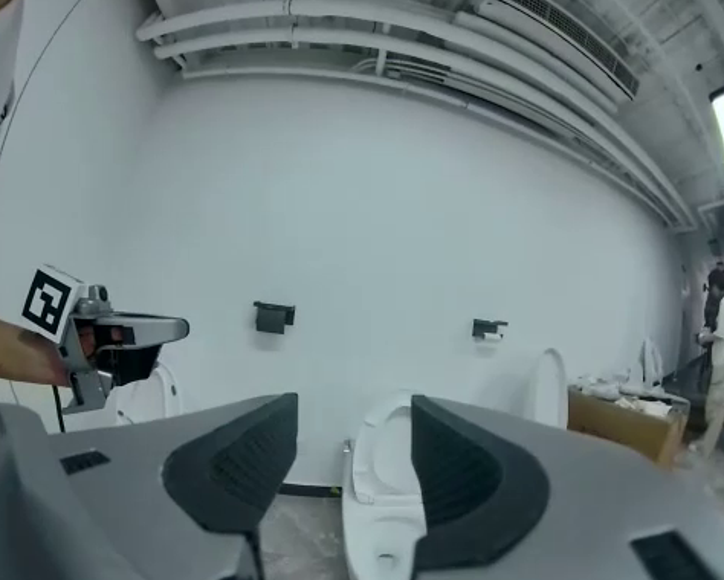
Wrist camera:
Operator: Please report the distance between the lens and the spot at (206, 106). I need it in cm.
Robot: 105.7 centimeters
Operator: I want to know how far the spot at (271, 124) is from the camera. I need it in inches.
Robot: 44.0 inches
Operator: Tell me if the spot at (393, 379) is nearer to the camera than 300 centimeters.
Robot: yes
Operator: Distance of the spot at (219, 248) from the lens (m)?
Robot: 1.048 meters
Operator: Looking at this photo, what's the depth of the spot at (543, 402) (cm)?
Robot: 110.6 centimeters
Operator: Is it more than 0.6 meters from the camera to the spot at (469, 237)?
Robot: yes
